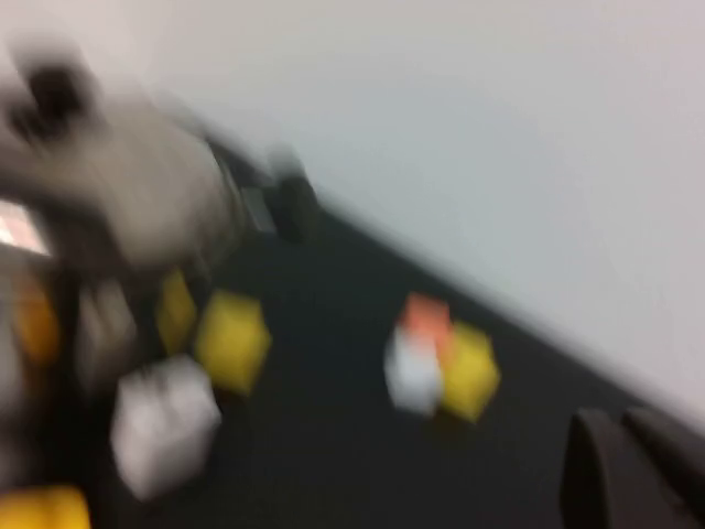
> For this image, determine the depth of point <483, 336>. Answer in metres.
roughly 0.58 m
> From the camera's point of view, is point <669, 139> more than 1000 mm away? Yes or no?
no
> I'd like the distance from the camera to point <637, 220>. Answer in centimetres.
roughly 55 cm
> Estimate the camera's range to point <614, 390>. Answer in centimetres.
roughly 57 cm
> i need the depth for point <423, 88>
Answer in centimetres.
roughly 61 cm
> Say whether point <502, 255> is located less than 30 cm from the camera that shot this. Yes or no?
no
